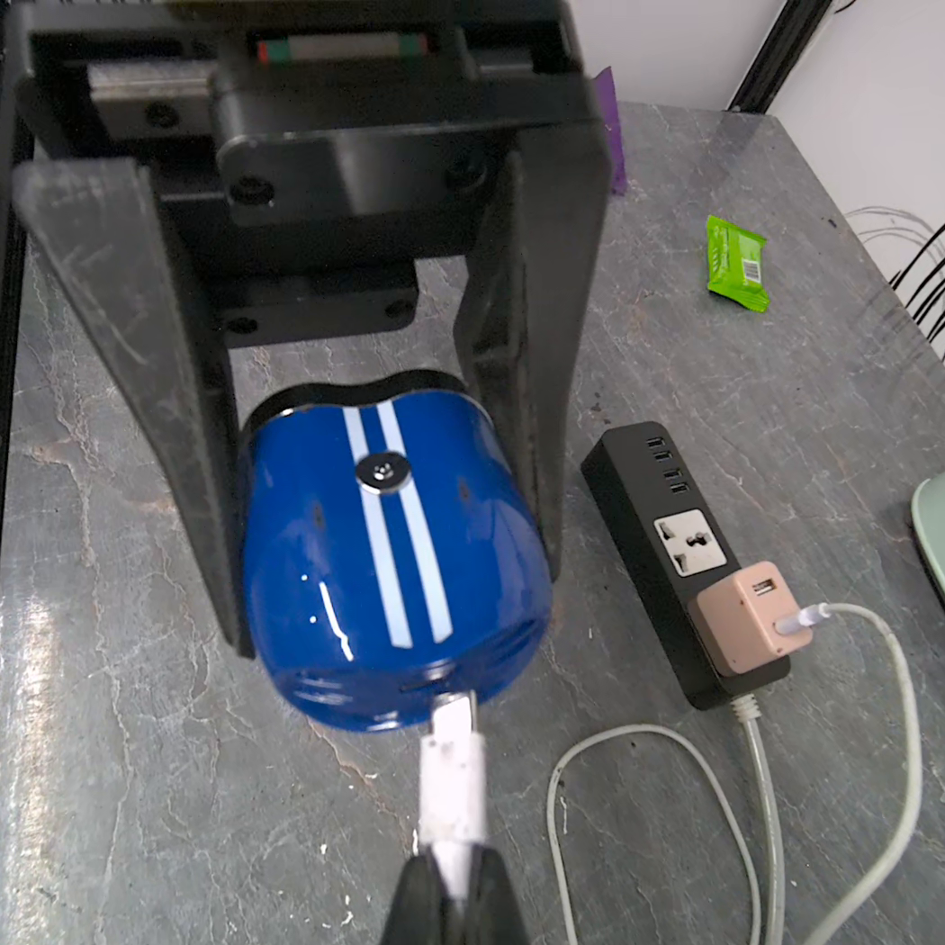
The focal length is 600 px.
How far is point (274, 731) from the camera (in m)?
0.283
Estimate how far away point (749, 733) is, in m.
0.324
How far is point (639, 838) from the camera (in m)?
0.298
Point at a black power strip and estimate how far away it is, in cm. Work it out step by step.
Pixel: (662, 526)
Edge pixels: (634, 584), (726, 538)
Apparent span = sqrt((726 - 634)^2 + (584 - 538)^2) = 103 px
Physical span ≈ 5.8 cm
Depth = focal length * physical span / apparent span = 600 * 5.8 / 103 = 33.8 cm
